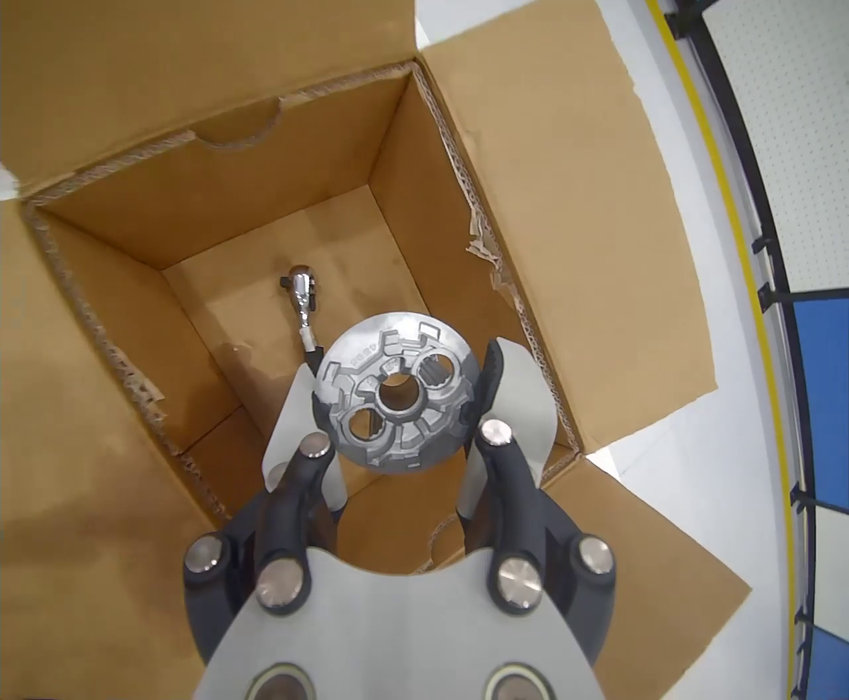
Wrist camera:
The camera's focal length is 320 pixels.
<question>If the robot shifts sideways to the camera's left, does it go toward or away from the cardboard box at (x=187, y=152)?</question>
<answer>toward</answer>
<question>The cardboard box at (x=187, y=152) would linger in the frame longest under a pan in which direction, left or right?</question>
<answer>left</answer>
